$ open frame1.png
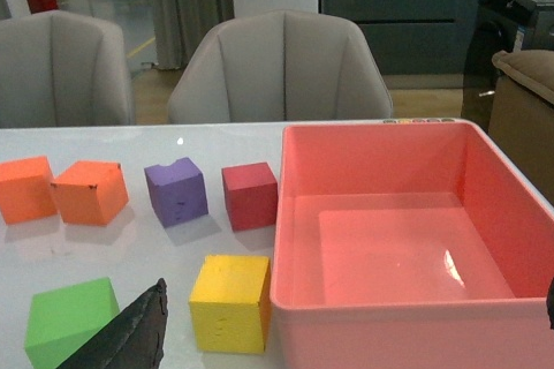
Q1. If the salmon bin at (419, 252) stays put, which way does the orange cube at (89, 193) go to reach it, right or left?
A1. Right

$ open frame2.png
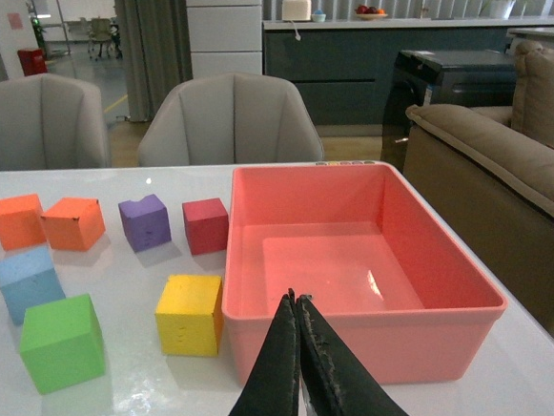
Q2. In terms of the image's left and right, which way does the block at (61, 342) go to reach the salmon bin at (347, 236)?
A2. Right

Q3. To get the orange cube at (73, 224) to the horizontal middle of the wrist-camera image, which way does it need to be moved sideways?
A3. Right

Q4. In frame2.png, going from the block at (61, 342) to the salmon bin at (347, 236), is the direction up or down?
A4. Up

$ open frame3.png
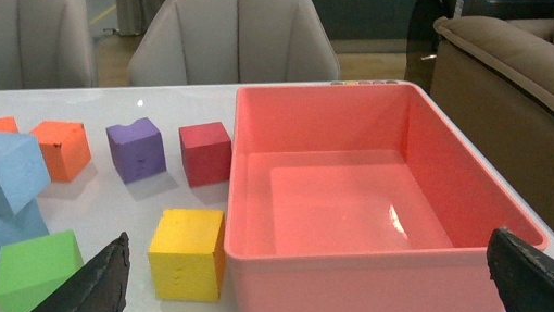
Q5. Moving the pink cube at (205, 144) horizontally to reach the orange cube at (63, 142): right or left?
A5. Left

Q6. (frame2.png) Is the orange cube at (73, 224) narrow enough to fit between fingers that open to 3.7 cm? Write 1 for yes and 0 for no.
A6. 0

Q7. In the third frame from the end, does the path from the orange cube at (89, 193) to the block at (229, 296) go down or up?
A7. Down

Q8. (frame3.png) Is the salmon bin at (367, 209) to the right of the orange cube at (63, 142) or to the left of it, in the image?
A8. Right

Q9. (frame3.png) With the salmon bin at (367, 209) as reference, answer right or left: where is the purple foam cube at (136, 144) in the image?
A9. Left

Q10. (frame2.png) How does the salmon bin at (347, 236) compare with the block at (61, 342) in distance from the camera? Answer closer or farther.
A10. Farther

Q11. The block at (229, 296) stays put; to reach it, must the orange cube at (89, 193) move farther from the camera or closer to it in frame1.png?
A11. Closer

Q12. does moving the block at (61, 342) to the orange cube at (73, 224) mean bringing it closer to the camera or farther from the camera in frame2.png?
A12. Farther

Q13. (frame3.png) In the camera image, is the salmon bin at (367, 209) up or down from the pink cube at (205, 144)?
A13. Down

